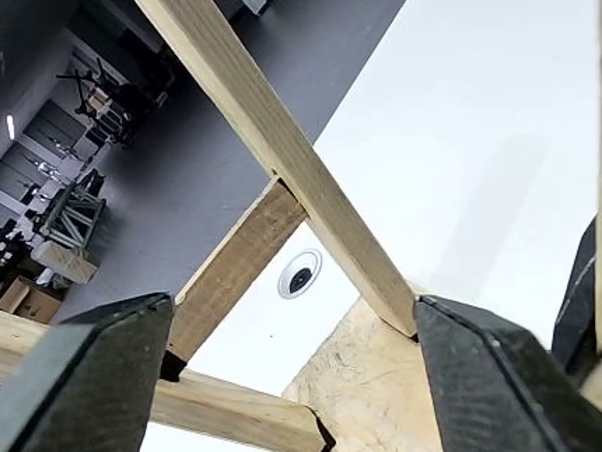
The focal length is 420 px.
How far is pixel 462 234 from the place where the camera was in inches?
10.79

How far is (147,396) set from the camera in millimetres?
92

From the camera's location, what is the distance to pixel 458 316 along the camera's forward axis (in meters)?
0.083

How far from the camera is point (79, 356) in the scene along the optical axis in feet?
0.240

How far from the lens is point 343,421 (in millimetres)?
237

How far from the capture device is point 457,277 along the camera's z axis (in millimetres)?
255

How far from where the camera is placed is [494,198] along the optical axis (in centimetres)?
27.4

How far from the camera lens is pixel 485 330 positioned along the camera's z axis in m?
0.074

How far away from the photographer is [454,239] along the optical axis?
27.6cm
